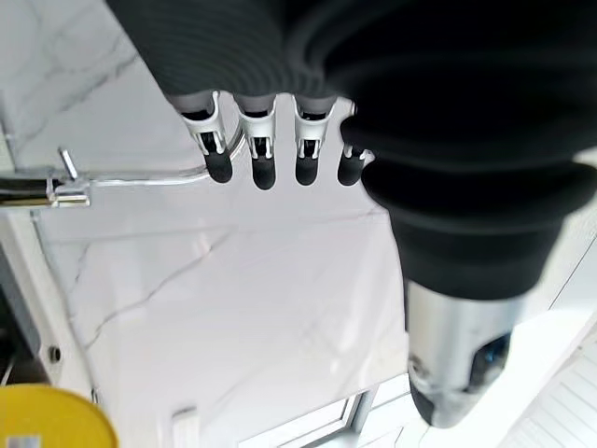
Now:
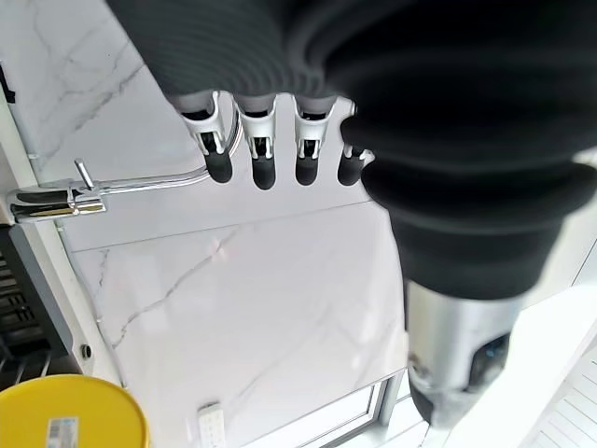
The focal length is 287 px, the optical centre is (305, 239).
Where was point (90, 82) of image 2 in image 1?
[83, 62]
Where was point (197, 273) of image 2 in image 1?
[183, 275]
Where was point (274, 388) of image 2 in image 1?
[253, 396]
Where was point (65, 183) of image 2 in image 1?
[45, 171]
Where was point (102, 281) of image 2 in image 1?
[78, 277]
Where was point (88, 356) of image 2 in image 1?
[56, 358]
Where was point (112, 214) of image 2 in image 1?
[96, 208]
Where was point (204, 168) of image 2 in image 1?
[204, 167]
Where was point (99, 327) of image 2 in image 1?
[72, 326]
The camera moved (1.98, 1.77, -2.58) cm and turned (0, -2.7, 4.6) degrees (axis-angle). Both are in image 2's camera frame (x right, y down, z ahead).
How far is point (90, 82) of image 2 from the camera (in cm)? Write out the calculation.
Same point in image 1: (83, 62)
Lens distortion: small
Corrected for the turn = (83, 62) rotated by (0, 2.7, -4.6) degrees = (91, 85)
Parallax in y = 85 − 82 = 3 px, too small to triangulate
Estimated depth ≈ 42.2 cm
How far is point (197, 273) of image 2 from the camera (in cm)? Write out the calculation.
Same point in image 1: (183, 275)
Lens distortion: small
Corrected for the turn = (183, 275) rotated by (0, 2.7, -4.6) degrees = (202, 283)
Parallax in y = 283 − 273 = 10 px
Pixels from centre = 283 − 239 = 44 px
Depth = (focal length × move down − pixels from centre × move ahead) ÷ parallax = (287 × 1.77 − 44 × (-2.58)) ÷ 10 = (507.99 − (-113.52)) ÷ 10 = 621.51 ÷ 10 = 62.2 cm
